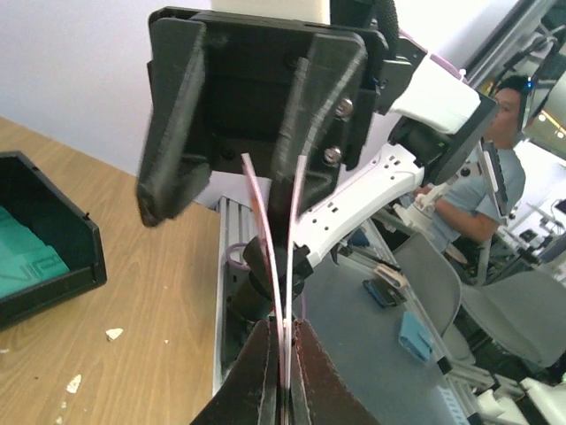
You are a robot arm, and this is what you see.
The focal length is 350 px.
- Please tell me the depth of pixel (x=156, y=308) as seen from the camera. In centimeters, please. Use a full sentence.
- Pixel (x=156, y=308) has a depth from the camera of 44.1 cm.
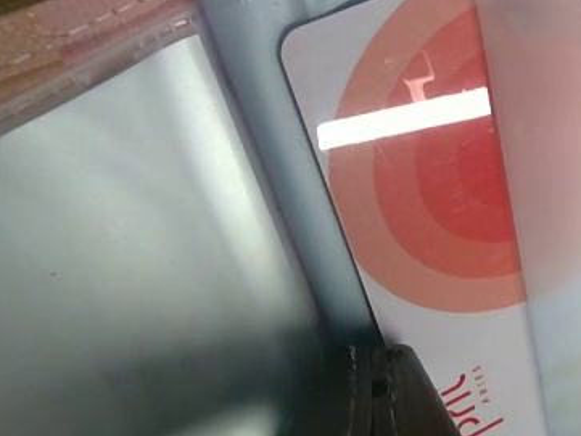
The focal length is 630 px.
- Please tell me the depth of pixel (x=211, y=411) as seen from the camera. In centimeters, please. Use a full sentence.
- Pixel (x=211, y=411) has a depth from the camera of 8.8 cm.
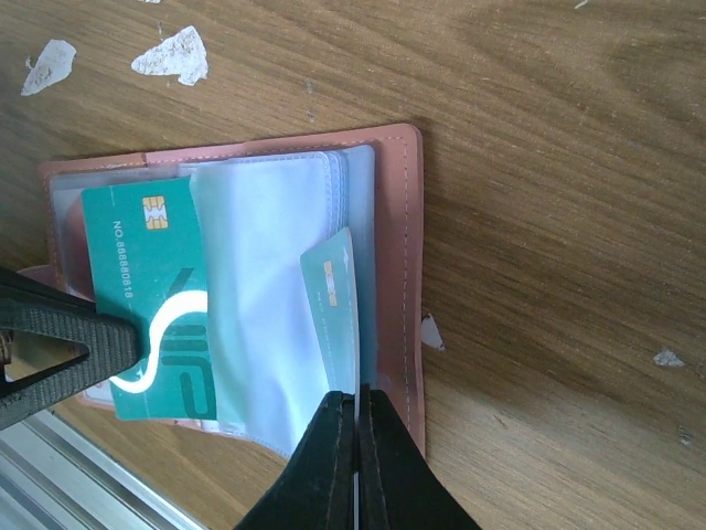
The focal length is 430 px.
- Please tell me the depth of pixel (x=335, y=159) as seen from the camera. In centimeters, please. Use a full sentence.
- Pixel (x=335, y=159) has a depth from the camera of 12.0 cm.
